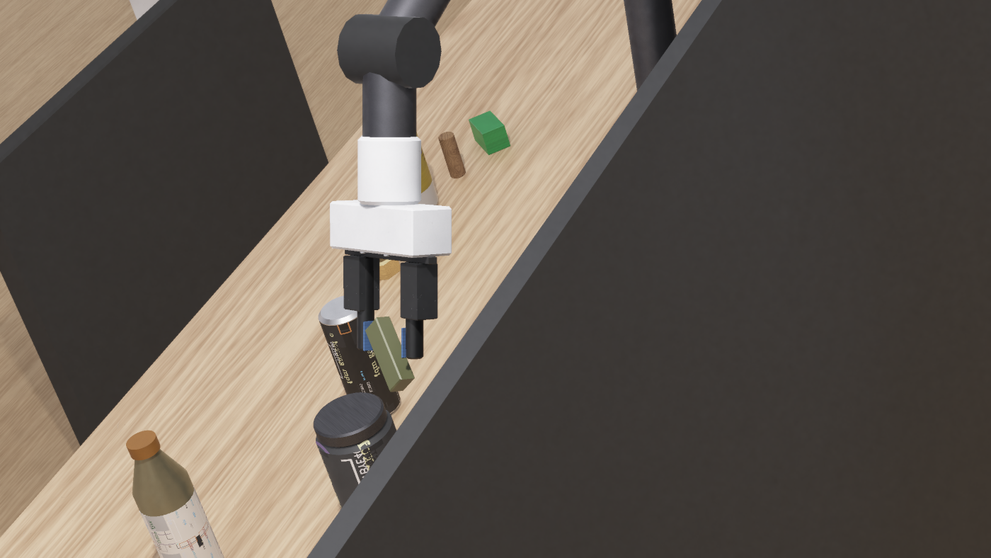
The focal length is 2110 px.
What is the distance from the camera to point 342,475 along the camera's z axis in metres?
2.02

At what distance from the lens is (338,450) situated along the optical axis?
200.8cm

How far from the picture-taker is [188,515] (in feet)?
6.68

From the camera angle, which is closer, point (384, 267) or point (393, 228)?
point (393, 228)

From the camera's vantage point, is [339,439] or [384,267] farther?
[384,267]

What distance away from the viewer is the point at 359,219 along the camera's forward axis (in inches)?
68.25

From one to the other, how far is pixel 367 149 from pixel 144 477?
1.587 ft

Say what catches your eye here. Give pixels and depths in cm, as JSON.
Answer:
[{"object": "block", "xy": [389, 354], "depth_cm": 173.2}]

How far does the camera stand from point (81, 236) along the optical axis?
346.1cm

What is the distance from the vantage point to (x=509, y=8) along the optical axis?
10.138ft

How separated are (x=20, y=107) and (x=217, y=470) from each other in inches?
122.01

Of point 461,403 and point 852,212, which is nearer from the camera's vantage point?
point 461,403

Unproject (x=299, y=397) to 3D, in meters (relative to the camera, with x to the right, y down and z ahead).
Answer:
(-0.218, 0.132, 2.340)

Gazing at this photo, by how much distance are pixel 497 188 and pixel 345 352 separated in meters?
0.49

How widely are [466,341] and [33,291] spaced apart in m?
2.00

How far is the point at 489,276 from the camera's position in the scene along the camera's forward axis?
2452 millimetres

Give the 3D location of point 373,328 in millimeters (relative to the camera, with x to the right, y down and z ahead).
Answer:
(-101, 41, 1748)

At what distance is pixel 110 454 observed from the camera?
7.695ft
